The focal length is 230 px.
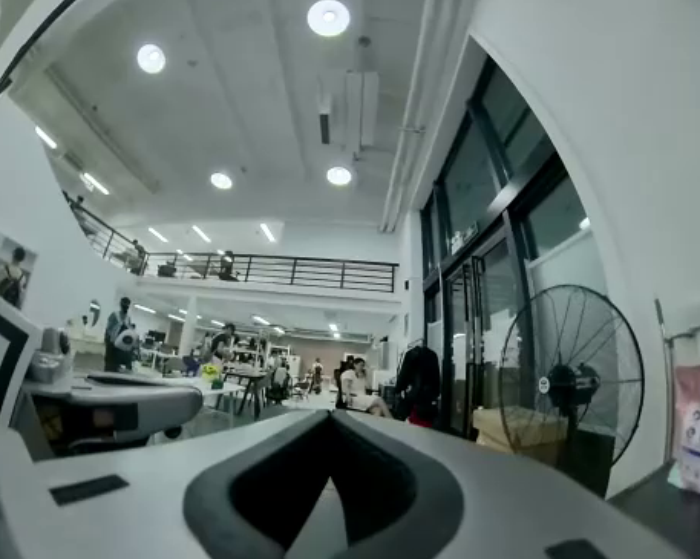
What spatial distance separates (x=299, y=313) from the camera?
5.350 meters

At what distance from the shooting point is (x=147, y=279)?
469.5cm

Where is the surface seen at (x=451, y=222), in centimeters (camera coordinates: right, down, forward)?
(163.7, -93.1, 358.8)

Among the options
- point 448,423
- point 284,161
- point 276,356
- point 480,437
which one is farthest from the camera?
point 276,356

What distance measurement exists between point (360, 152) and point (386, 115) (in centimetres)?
88.3

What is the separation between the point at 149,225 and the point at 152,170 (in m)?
1.645

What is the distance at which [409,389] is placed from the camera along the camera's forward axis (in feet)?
9.096

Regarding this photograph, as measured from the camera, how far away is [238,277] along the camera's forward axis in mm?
5313

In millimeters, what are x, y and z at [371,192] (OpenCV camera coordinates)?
(494, -1987, 5128)

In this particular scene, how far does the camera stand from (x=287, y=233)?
561.7cm

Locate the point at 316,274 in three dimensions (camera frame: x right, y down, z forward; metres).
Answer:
(-0.758, -0.110, 5.176)

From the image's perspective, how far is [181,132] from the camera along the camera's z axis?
351.0 centimetres

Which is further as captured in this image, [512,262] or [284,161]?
[284,161]

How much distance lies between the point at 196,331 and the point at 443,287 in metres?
5.522

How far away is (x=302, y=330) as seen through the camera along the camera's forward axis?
18.440 feet

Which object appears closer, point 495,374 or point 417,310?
point 495,374

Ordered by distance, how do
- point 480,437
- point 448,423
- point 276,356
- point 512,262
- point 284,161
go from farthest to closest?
point 276,356 → point 284,161 → point 448,423 → point 512,262 → point 480,437

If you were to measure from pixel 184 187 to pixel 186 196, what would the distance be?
26.9cm

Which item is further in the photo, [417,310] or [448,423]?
[417,310]

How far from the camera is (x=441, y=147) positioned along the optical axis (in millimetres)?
3470

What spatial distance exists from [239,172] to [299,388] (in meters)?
5.116

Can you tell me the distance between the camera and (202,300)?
4917mm

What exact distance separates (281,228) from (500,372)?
5.399m
